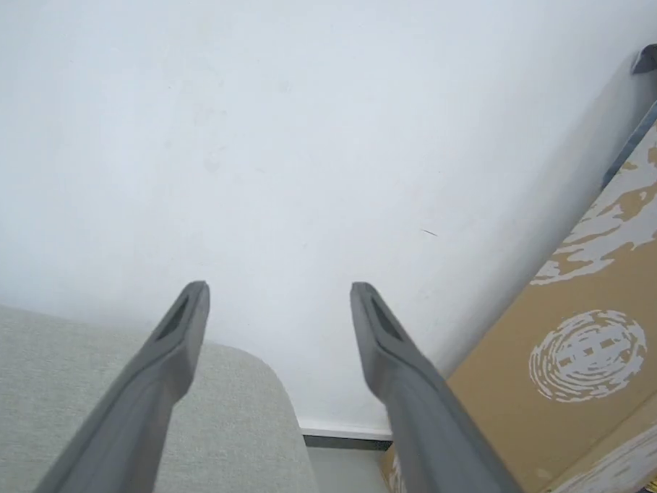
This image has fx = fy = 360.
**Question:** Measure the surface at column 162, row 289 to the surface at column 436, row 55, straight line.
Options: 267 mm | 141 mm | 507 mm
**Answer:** 507 mm

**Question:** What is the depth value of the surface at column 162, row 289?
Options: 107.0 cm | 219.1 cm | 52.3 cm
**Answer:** 52.3 cm

